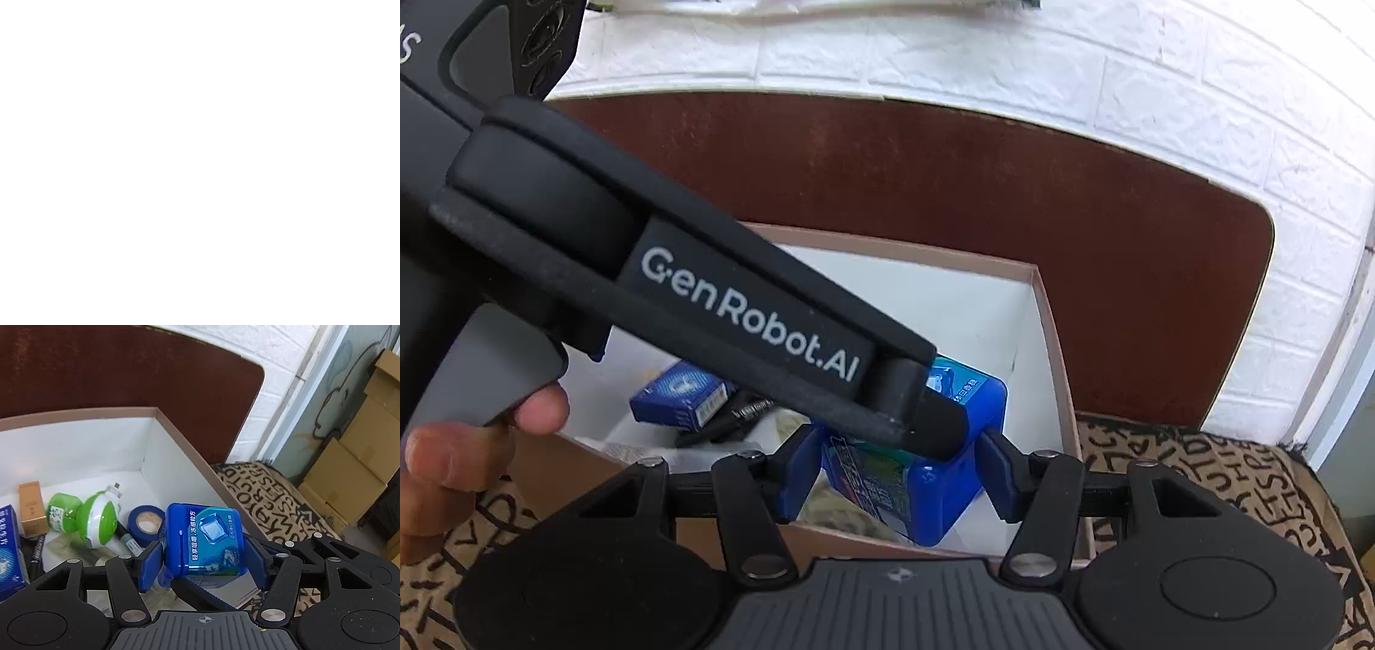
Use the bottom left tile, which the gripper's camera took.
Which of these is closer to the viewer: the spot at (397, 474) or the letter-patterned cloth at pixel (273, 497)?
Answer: letter-patterned cloth at pixel (273, 497)
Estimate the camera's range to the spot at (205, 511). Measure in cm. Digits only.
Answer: 15.0
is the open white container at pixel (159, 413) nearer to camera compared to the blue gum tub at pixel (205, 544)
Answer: no
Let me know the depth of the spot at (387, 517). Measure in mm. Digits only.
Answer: 1503
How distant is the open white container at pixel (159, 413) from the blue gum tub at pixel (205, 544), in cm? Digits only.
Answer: 22.8
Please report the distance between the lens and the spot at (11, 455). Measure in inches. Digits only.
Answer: 8.6
